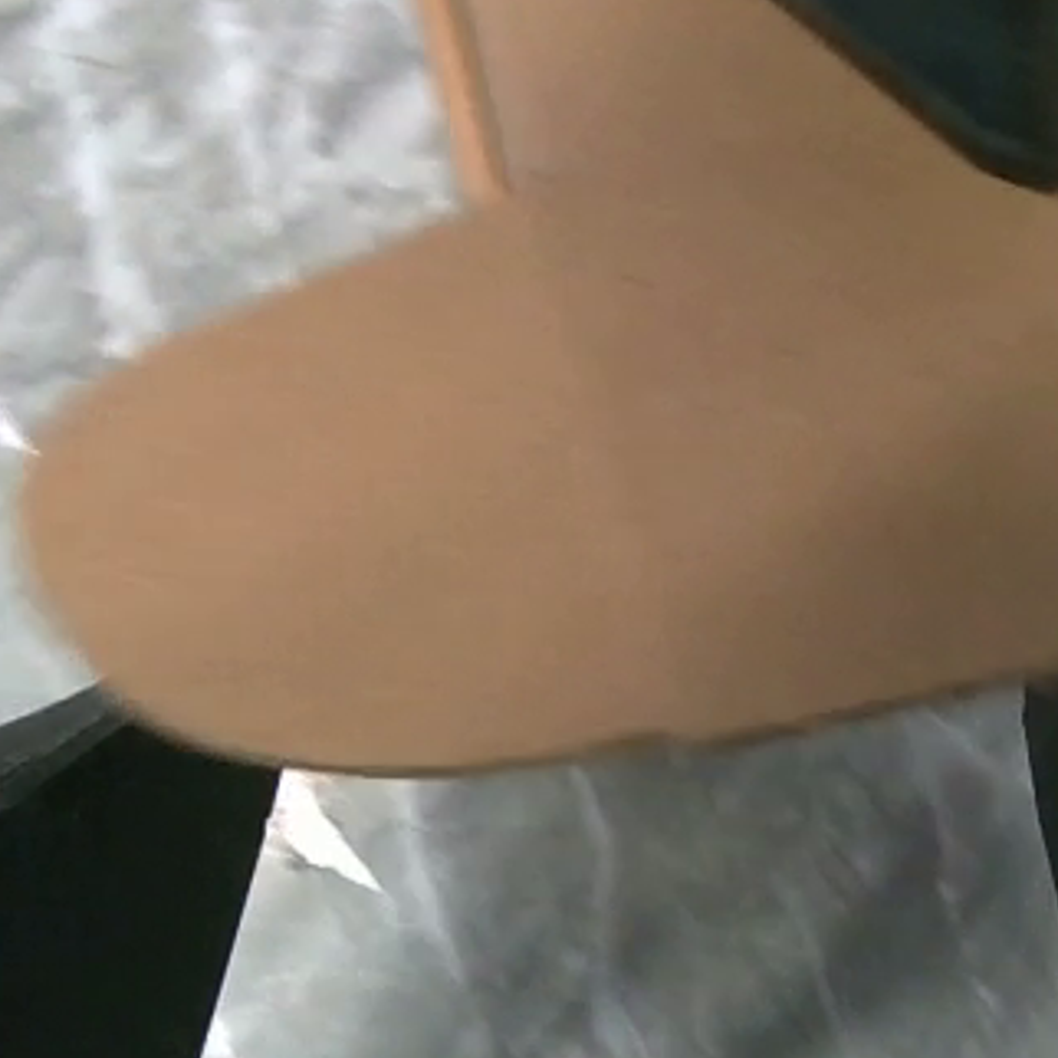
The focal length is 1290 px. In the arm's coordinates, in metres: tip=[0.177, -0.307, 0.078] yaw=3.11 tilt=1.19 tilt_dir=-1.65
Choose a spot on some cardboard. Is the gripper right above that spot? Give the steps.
Cardboard: pixel (760, 422)
Going straight down, the gripper lands at: (657, 650)
Offset right in the picture ≈ 0.001 m
Offset up in the picture ≈ 0.004 m
Picture right, in the arm's axes = (cos(yaw), sin(yaw)) = (cos(3.11), sin(3.11)) = (-1.000, 0.032)
Picture up, in the arm's axes = (-sin(yaw), cos(yaw)) = (-0.032, -1.000)
Move = offset right × picture right + offset up × picture up = 0.001 × (-1.000, 0.032) + 0.004 × (-0.032, -1.000) = (-0.001, -0.004) m
New position = tip + move = (0.177, -0.307) + (-0.001, -0.004) = (0.176, -0.311) m
Distance to move = √((-0.001)² + (-0.004)²) = 0.004 m
Lined up (within 0.02 m)? 0.004 < 0.02, so yes
